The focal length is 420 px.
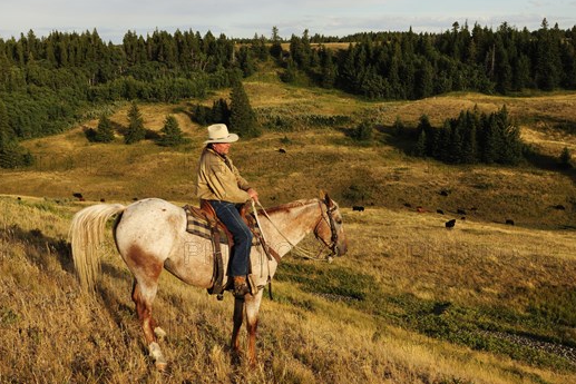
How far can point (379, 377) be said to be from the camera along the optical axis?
714cm

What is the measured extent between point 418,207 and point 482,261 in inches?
1107

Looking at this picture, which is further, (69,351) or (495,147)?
(495,147)

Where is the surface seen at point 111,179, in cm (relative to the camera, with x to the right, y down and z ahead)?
(-2701, -187, 6553)

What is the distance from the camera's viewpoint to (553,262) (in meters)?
23.3

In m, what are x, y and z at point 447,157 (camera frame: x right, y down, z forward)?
(25.25, -5.46, 66.99)

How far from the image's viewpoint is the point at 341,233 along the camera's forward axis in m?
8.15

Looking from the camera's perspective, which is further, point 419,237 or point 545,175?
point 545,175

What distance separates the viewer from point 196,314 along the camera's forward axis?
851 centimetres

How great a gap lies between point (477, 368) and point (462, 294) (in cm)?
973

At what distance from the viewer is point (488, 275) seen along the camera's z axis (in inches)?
858

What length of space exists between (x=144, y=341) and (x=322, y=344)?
351cm

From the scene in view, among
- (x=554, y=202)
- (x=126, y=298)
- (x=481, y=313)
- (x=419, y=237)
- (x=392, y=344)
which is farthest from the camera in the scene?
(x=554, y=202)

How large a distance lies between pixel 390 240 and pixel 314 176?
3516 cm

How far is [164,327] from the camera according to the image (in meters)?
7.38

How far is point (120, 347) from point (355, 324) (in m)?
9.48

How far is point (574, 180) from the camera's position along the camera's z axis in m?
56.9

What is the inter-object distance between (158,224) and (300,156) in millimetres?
63880

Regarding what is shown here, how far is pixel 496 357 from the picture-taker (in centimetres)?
1345

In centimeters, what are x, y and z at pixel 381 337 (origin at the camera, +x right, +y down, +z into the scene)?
(268, 417, 1207)

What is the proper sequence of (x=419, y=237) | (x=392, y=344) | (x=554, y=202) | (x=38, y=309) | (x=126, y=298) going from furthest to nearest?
(x=554, y=202)
(x=419, y=237)
(x=392, y=344)
(x=126, y=298)
(x=38, y=309)

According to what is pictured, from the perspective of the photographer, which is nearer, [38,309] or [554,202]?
[38,309]

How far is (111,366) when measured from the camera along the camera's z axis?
5121 millimetres
